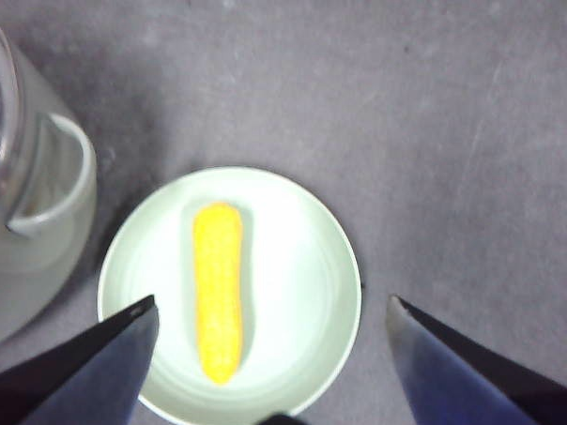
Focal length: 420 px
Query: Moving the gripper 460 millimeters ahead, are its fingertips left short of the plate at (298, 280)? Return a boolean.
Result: False
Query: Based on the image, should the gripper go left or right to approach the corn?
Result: Left.
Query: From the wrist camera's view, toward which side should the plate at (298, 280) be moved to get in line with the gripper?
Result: Left.
